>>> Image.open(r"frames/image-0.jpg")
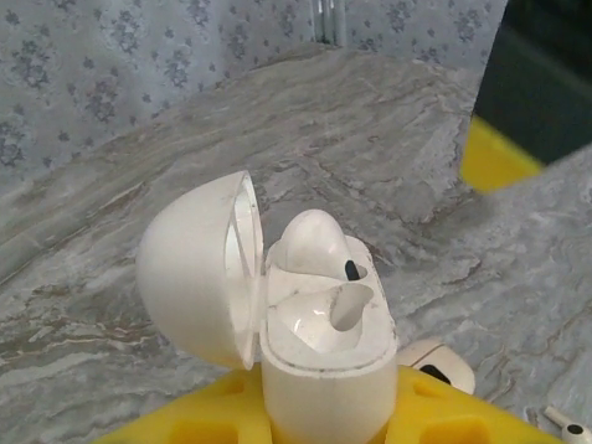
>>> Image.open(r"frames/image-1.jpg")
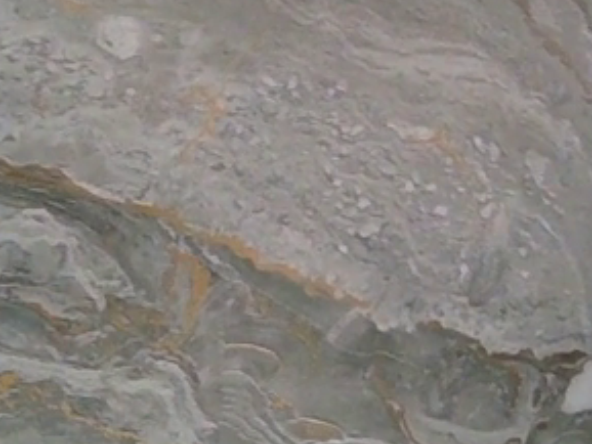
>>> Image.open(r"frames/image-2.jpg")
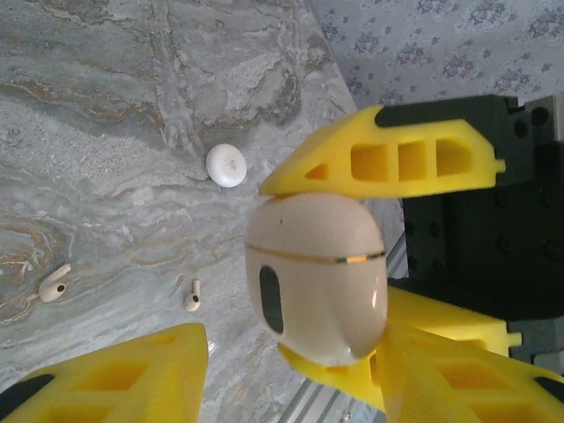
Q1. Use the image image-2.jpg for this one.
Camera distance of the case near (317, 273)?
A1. The case near (317, 273) is at a depth of 0.078 m.

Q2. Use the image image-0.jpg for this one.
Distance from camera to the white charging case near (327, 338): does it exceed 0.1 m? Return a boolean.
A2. false

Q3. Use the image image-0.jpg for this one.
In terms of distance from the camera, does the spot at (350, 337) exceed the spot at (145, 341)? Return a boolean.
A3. false

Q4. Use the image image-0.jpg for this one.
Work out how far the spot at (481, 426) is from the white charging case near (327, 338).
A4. In the real scene, the spot at (481, 426) and the white charging case near (327, 338) are separated by 0.025 m, point to point.

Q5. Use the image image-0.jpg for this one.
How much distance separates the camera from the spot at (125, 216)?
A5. The distance from the camera to the spot at (125, 216) is 0.453 m.

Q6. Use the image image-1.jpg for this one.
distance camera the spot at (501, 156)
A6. The camera sees the spot at (501, 156) at a depth of 0.232 m.

